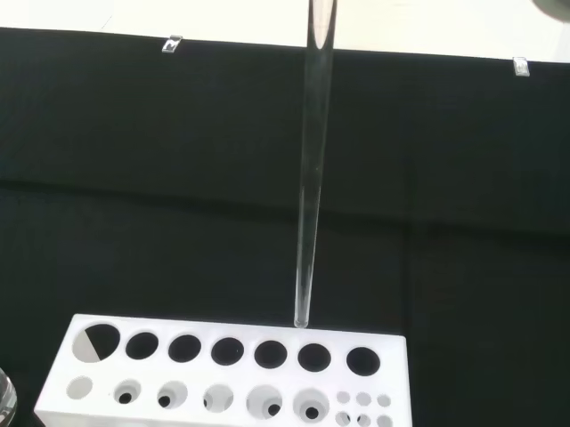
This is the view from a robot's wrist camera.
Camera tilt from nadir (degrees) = 44°
